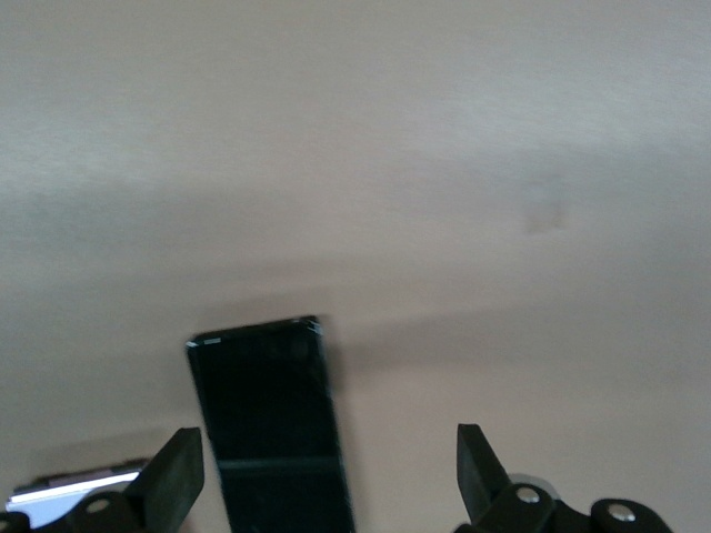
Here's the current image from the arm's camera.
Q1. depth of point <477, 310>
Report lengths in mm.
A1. roughly 241 millimeters

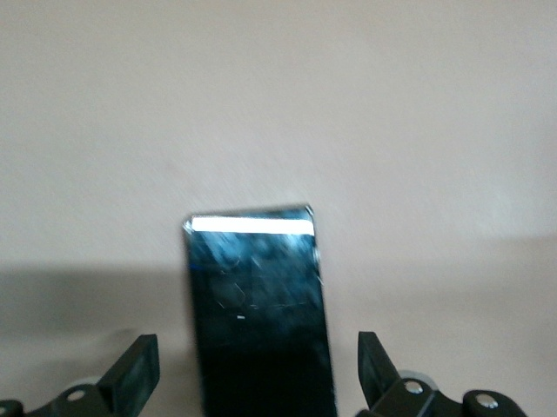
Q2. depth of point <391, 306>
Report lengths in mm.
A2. roughly 213 millimeters

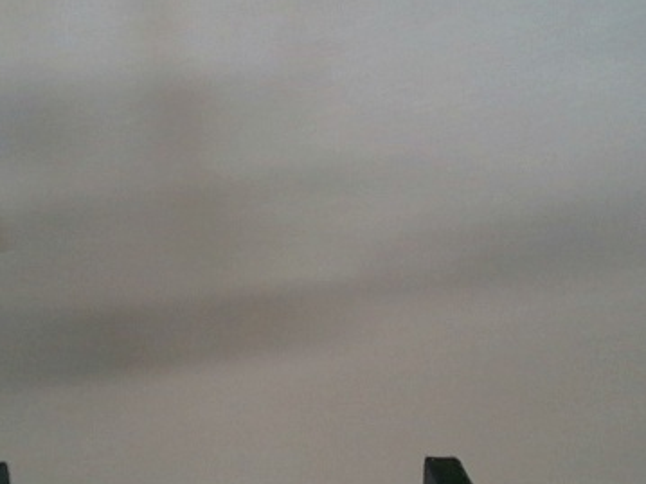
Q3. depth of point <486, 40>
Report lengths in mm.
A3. roughly 285 millimeters

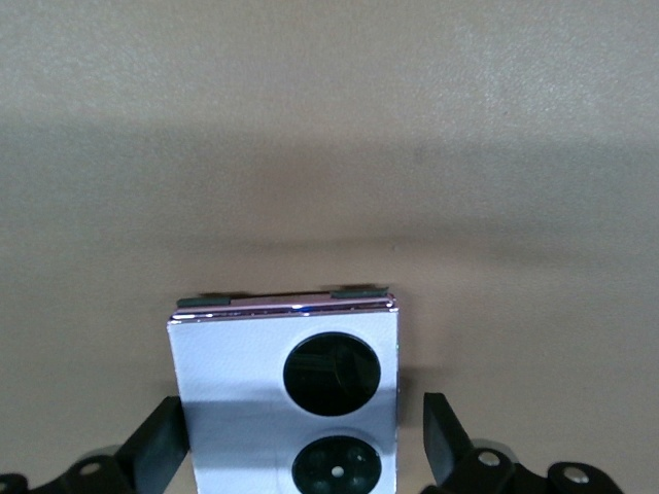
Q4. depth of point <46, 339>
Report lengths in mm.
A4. roughly 138 millimeters

